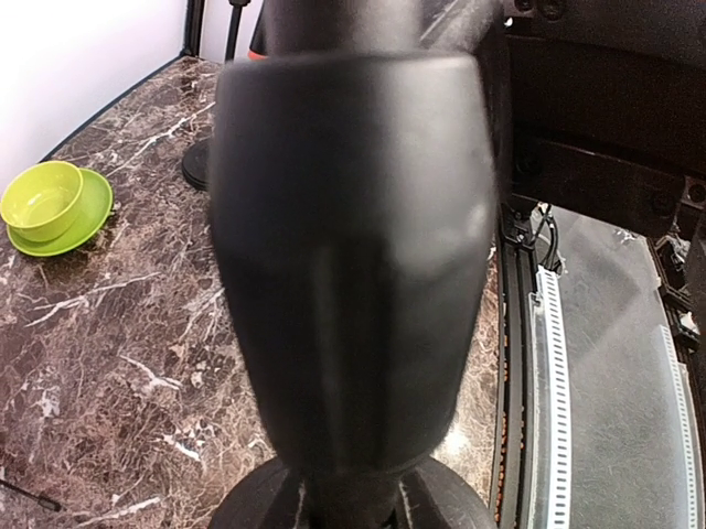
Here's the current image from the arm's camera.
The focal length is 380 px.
Which one's nearer, point (200, 505) or point (467, 505)?
A. point (200, 505)
B. point (467, 505)
-> B.
farther from camera: point (63, 388) or point (31, 255)?
A. point (31, 255)
B. point (63, 388)
-> A.
Kindly provide the distance between point (175, 362) and point (467, 505).
A. 2.0 in
B. 3.8 in
C. 13.4 in
D. 7.2 in
-> C.
Distance from camera: which is greater, point (139, 439) or point (175, 362)?
A. point (139, 439)
B. point (175, 362)
-> B.
Quick one: depth of point (126, 433)?
A. 7.4 in
B. 17.0 in
C. 11.2 in
-> C.
Measure the straight-line distance from point (200, 505) to point (126, 433).
A. 3.7 in
B. 6.4 in
-> A.
If you measured straight from point (63, 388) to point (31, 255) with a ruler, what would you get?
A. 7.1 in
B. 14.4 in
-> A.
